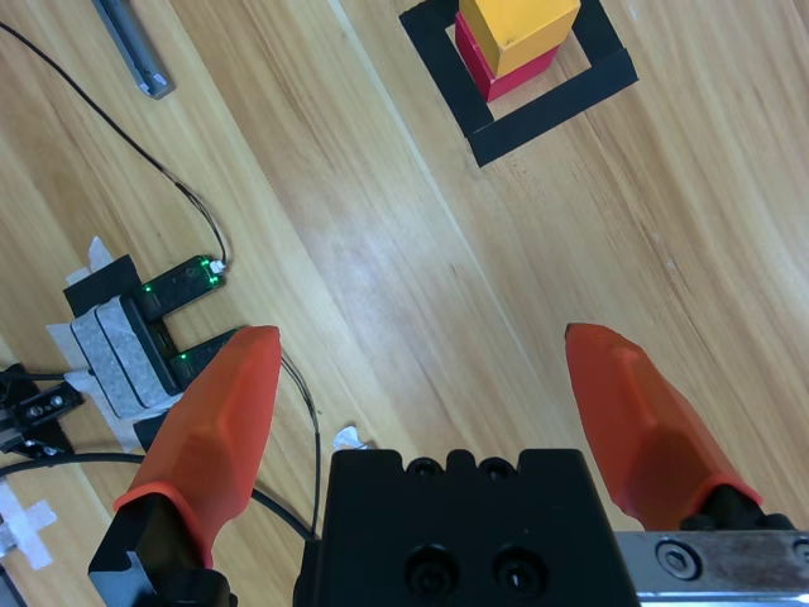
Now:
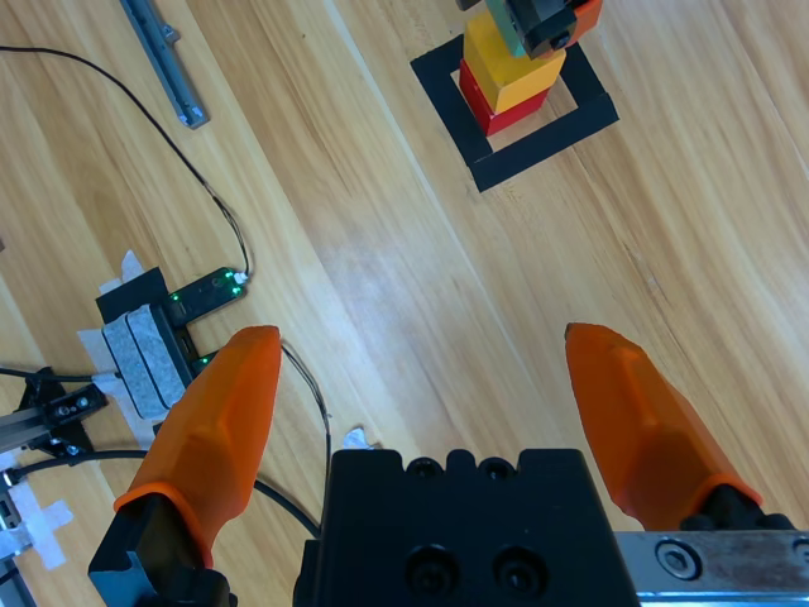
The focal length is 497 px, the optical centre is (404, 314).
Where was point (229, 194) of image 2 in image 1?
[201, 172]
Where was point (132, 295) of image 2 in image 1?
[101, 286]
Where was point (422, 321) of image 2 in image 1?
[417, 311]
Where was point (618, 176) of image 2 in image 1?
[636, 146]
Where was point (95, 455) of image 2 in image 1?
[74, 458]
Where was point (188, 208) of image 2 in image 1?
[157, 189]
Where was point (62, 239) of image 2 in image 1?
[22, 226]
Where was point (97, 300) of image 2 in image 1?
[65, 291]
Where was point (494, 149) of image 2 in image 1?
[496, 117]
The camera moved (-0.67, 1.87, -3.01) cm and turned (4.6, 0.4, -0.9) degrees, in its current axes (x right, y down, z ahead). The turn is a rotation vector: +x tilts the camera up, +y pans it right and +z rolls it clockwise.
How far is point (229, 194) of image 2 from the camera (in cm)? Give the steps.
In image 1: (201, 172)
Lens distortion: small
Corrected for the turn = (201, 172) rotated by (-4.6, -0.4, 0.9) degrees = (203, 211)
Shift in x = 203 - 229 = -26 px
Pixels from centre = 203 - 404 = -201 px
Depth = (focal length * move right - pixels from centre * move ahead) / shift = (497 * (-0.67) - (-201) * (-3.01)) / (-26) = (-332.99 - 605.01) / (-26) = -938 / (-26) = 36.1 cm
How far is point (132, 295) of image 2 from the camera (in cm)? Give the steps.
In image 1: (101, 286)
Lens distortion: small
Corrected for the turn = (101, 286) rotated by (-4.6, -0.4, 0.9) degrees = (97, 321)
Shift in x = 97 - 132 = -35 px
Pixels from centre = 97 - 404 = -307 px
Depth = (focal length * move right - pixels from centre * move ahead) / shift = (497 * (-0.67) - (-307) * (-3.01)) / (-35) = (-332.99 - 924.07) / (-35) = -1257.06 / (-35) = 35.9 cm
